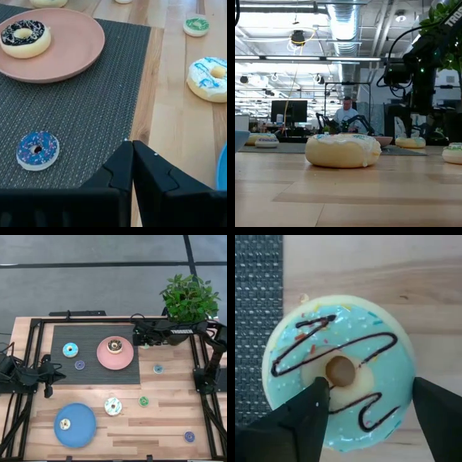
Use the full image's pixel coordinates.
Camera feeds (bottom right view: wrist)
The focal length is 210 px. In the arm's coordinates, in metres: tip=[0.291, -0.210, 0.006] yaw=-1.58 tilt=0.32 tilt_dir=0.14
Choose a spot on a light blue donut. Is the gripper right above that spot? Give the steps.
Light blue donut: at (338, 371)
Going straight down, the gripper lands at: (371, 384)
Error right in the image ≈ -0.017 m
Error up in the image ≈ 0.008 m
Image right, in the arm's axes = (cos(yaw), sin(yaw)) = (cos(-1.58), sin(-1.58)) = (-0.009, -1.000)
Image up, in the arm's axes = (-sin(yaw), cos(yaw)) = (1.000, -0.009)
Move = error right * image right + error up * image up = -0.017 * (-0.009, -1.000) + 0.008 * (1.000, -0.009) = (0.008, 0.017) m
New position = tip + move = (0.291, -0.210) + (0.008, 0.017) = (0.299, -0.193) m
Distance to move = sqrt(0.008^2 + 0.017^2) = 0.019 m
Lined up (within 0.02 m)? 0.019 < 0.02, so yes
